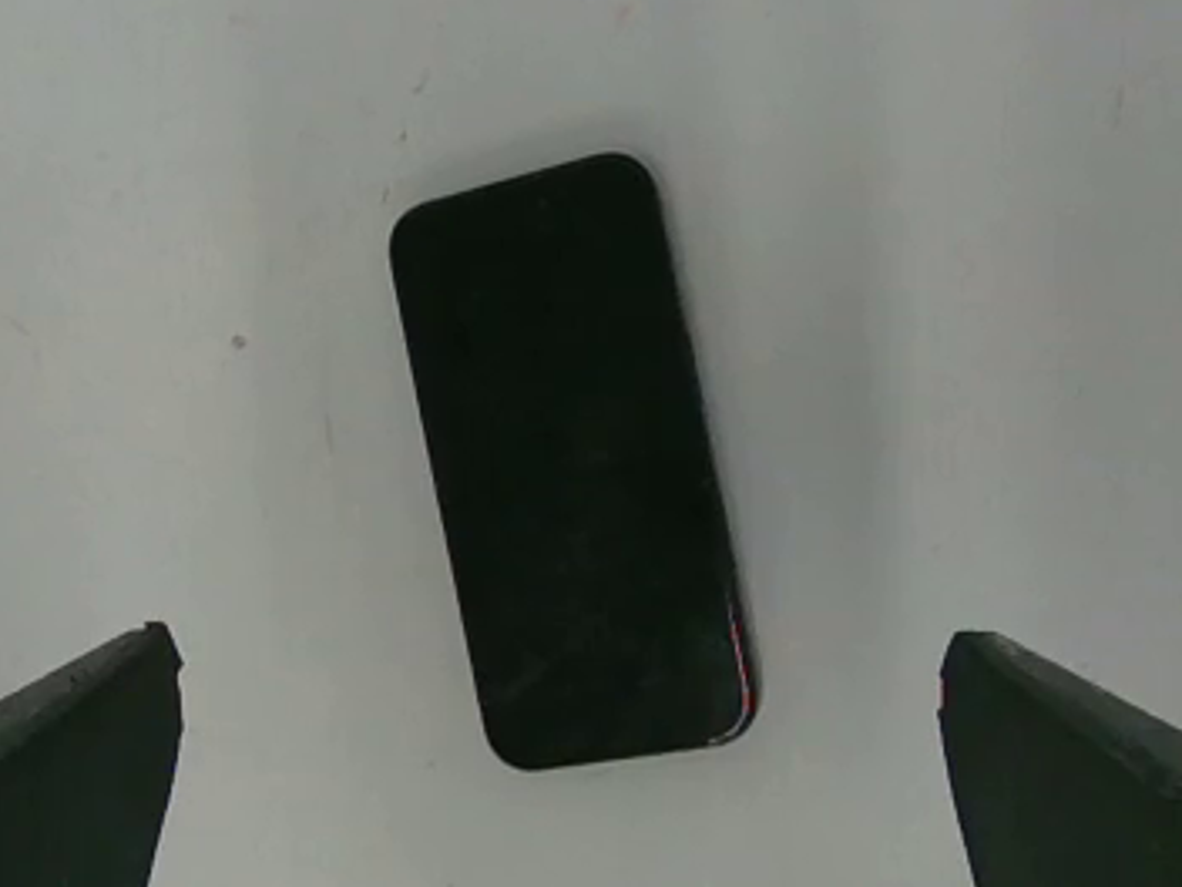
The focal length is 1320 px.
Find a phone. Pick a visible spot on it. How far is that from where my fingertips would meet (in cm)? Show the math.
Where the fingertips would meet: at (558, 661), depth ≈ 14.9 cm
Phone: at (559, 388), depth ≈ 32.2 cm
Forward = object depth − fingertip depth = 32.2 − 14.9 = 17.3 cm
Right of the fingertips ≈ -0.1 cm
Down from the fingertips ≈ -4.7 cm
Total distance = √(forward² + right² + down²) = √(17.3² + (-0.1)² + (-4.7)²) = 17.9 cm
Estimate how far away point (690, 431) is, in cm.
31.4
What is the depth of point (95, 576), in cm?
36.9
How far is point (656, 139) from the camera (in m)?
0.32
